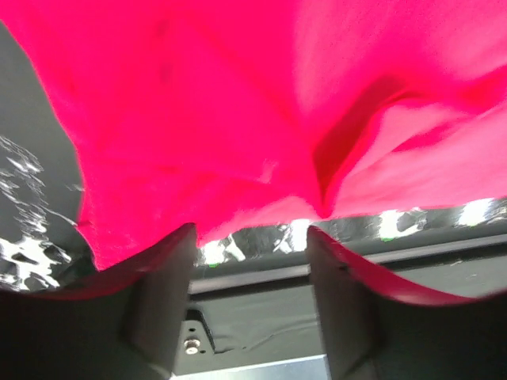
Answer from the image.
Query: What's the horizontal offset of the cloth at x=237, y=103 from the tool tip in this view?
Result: left 0.3 inches
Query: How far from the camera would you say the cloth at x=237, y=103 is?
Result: 5.8 inches
